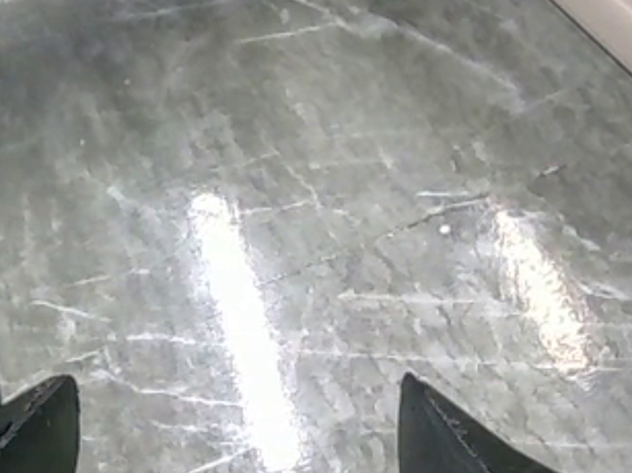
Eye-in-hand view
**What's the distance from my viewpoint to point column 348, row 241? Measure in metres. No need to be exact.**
0.41 m.

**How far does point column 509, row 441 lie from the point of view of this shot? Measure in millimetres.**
357 mm.

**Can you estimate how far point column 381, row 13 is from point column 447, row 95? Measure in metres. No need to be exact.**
0.06 m.

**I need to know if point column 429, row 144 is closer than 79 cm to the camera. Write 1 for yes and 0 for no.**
1

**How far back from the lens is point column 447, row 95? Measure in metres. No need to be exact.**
0.42 m.

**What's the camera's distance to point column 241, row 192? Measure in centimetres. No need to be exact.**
43 cm.

